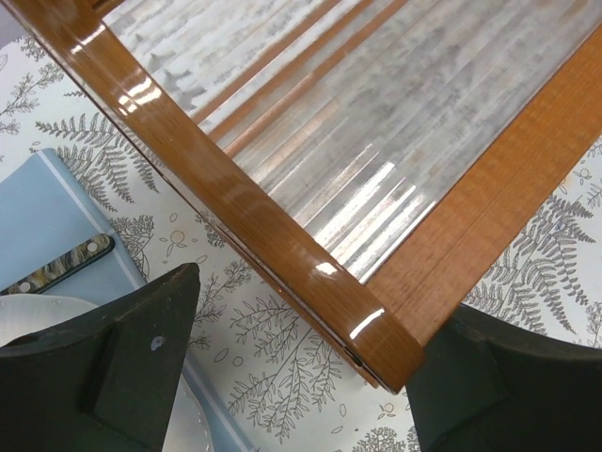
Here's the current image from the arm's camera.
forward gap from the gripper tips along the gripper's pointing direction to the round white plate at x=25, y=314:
0.7cm
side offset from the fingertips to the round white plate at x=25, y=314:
14.2cm left
